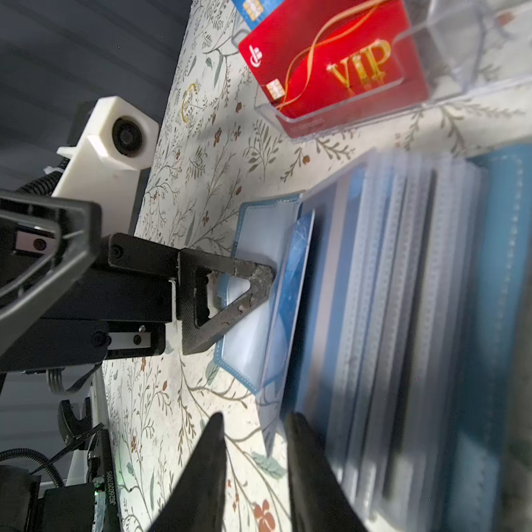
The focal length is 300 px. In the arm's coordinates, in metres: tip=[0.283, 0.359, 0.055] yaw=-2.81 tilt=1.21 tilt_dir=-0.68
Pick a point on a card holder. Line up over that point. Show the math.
Card holder: pixel (502, 285)
Spot straight below the gripper: (344, 425)
Gap right in the image ≈ 0.066 m
Gap up in the image ≈ 0.031 m
Image right, in the arm's axes = (cos(yaw), sin(yaw)) = (cos(-2.81), sin(-2.81)) = (-0.946, -0.326)
Image up, in the arm's axes = (-sin(yaw), cos(yaw)) = (0.326, -0.946)
Move = gap right × image right + gap up × image up = 0.066 × (-0.946, -0.326) + 0.031 × (0.326, -0.946) = (-0.052, -0.051) m
New position = tip + move = (0.283, 0.359) + (-0.052, -0.051) = (0.231, 0.308) m
Distance to move = √((-0.052)² + (-0.051)²) = 0.073 m
Lined up before the move (within 0.02 m)? 0.073 ≥ 0.02, so no
